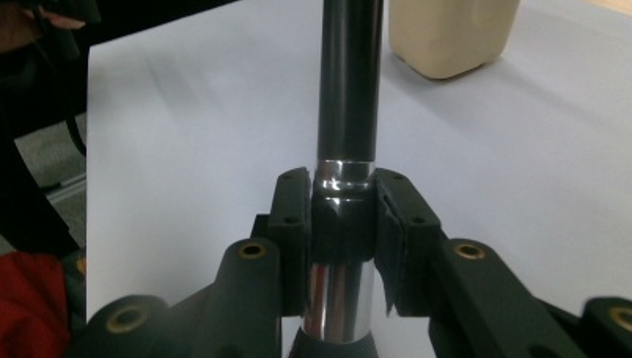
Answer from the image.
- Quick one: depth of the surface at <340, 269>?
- 3.4 inches
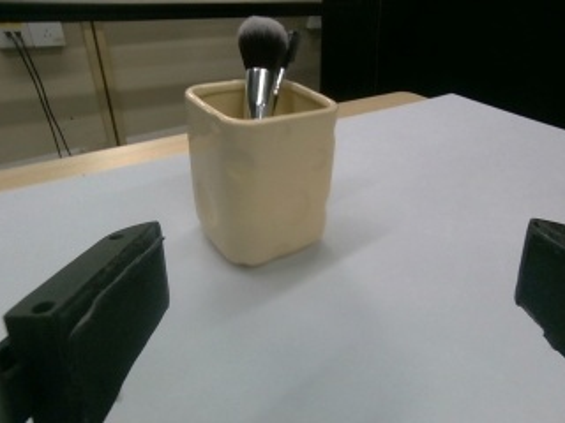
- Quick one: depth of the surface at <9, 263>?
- 10.7 inches
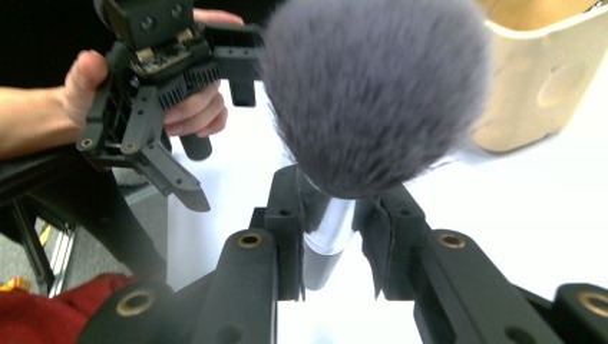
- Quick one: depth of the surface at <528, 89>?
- 8.3 inches
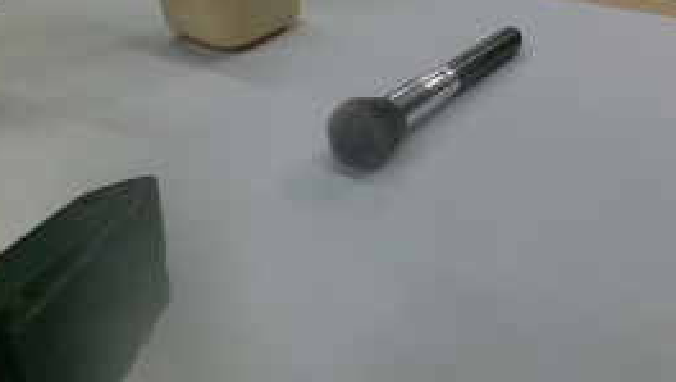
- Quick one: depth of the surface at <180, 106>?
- 13.1 inches
